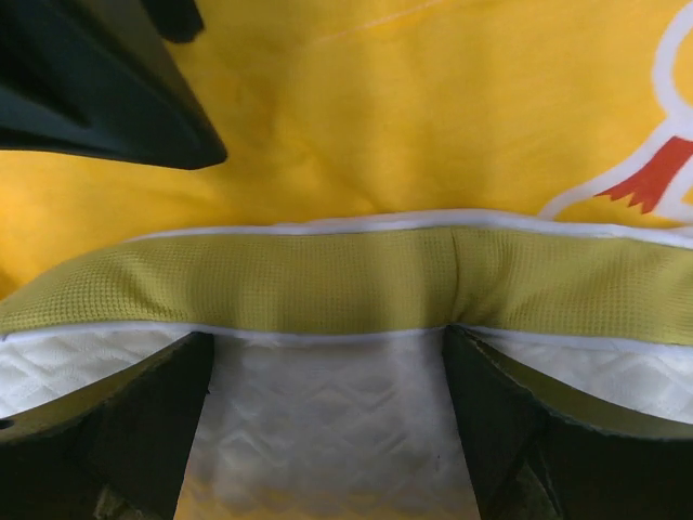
What's the distance from my viewpoint to the bright yellow pillowcase located at (379, 108), in inches? Leave out the unit. Answer: 5.5
is the spot at pixel (300, 333) closer than 2 in to the camera
(Y/N) Answer: N
At what distance from the camera does the pillow located at (325, 433) appear, in inches? Leave out the unit. Answer: 5.5
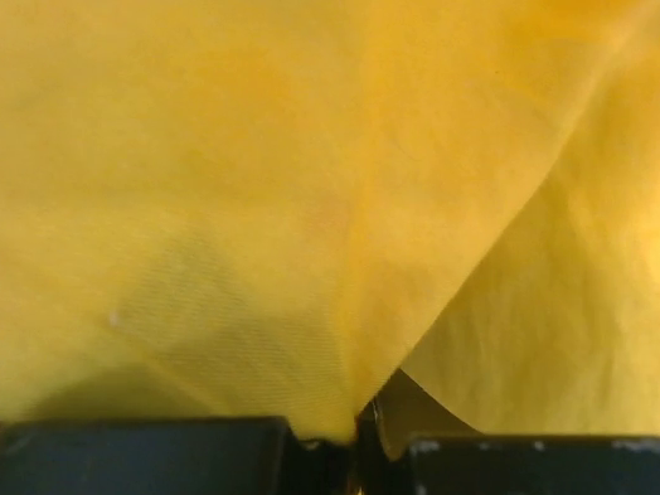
What's the distance from my viewpoint to the spot at pixel (68, 474), in inches? Leave out the unit. Answer: 1.3
is the spot at pixel (251, 445) closer than 0.6 in to the camera
(Y/N) Answer: N
At what distance from the camera does the spot at pixel (171, 466) appear, in inches? Leave out the unit. Answer: 1.3
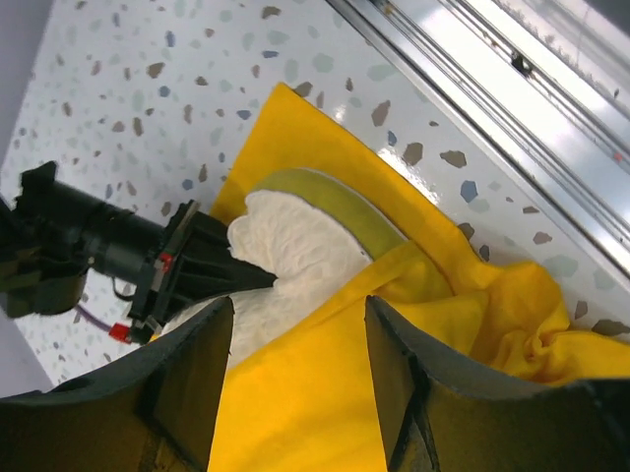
What's the distance from my viewpoint to the pillow located at (296, 246), in inches? Leave out the unit. Answer: 10.7
is the spot at pixel (402, 52) closer than 4.5 in to the camera
(Y/N) Answer: N
At what distance from the camera does the spot at pixel (60, 257) appear, in inches? Leave out the unit. Answer: 12.0
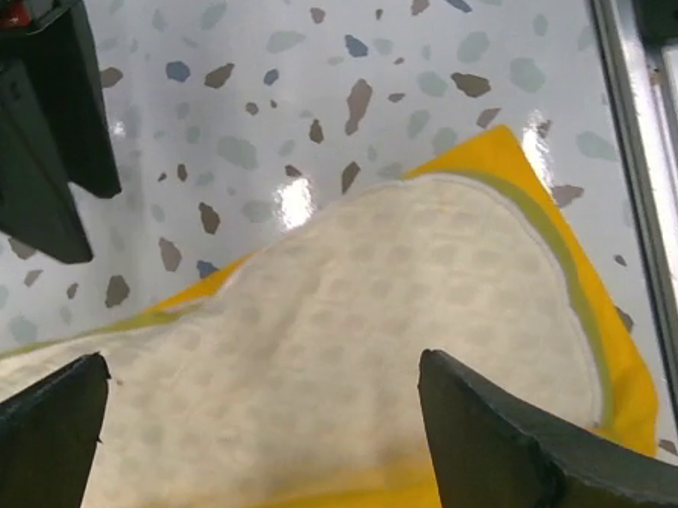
What's the distance from my viewpoint to the pillow located at (408, 275), in inches? Leave out the unit. Answer: 9.8
is the spot at pixel (282, 117) closer than 20 in to the camera
(Y/N) Answer: Y
At what distance from the camera does the spot at pixel (288, 53) appear, in inches? Leave out the unit. Answer: 13.0
